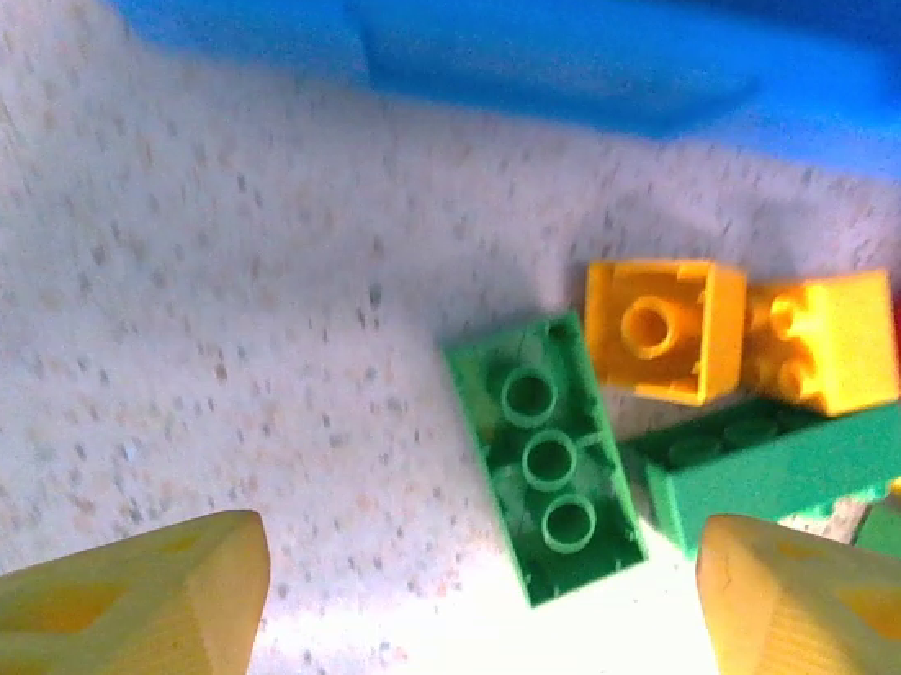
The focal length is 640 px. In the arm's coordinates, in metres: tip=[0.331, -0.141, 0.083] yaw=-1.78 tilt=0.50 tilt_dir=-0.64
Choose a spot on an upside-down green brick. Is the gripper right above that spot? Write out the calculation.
Upside-down green brick: pixel (546, 460)
Spot straight below the gripper: (421, 441)
Error right in the image ~ 0.027 m
Error up in the image ~ -0.001 m
Image right, in the arm's axes = (cos(yaw), sin(yaw)) = (cos(-1.78), sin(-1.78)) = (-0.208, -0.978)
Image up, in the arm's axes = (-sin(yaw), cos(yaw)) = (0.978, -0.208)
Move = error right * image right + error up * image up = 0.027 * (-0.208, -0.978) + (-0.001) * (0.978, -0.208) = (-0.007, -0.026) m
Target = tip + move = (0.331, -0.141) + (-0.007, -0.026) = (0.324, -0.167) m
Length of the move = sqrt((-0.007)**2 + (-0.026)**2) = 0.027 m
Lined up (within 0.02 m)? 0.027 >= 0.02, so no
